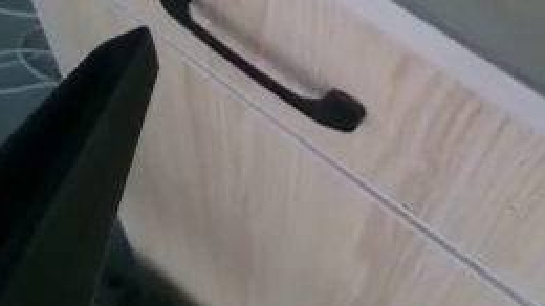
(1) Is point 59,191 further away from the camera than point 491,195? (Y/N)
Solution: N
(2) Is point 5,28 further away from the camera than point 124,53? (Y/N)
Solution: Y
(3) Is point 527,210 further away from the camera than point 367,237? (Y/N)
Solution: N
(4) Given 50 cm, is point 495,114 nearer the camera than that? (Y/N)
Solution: Y
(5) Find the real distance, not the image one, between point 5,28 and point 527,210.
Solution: 132.7 cm
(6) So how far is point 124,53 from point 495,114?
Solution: 18.4 cm
